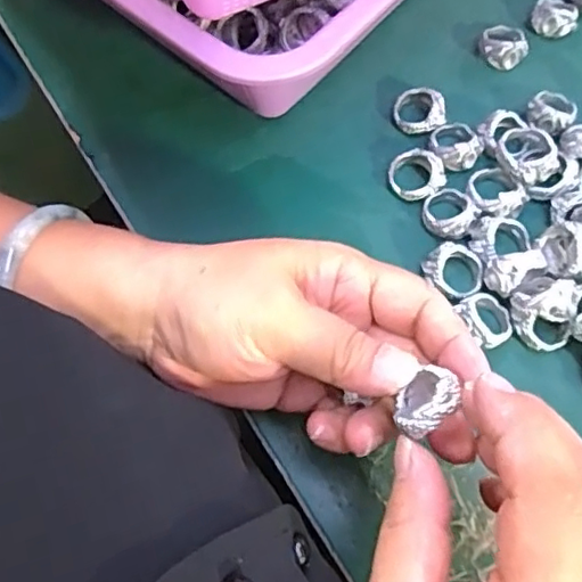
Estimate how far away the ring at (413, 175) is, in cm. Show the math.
Edges: (387, 175), (447, 175)
True span ~ 3.1 cm
Apparent span = 447 - 387 = 60 px
Focal length ~ 650 px
Distance = focal length * true span / apparent span = 650 * 3.1 / 60 = 33.6 cm
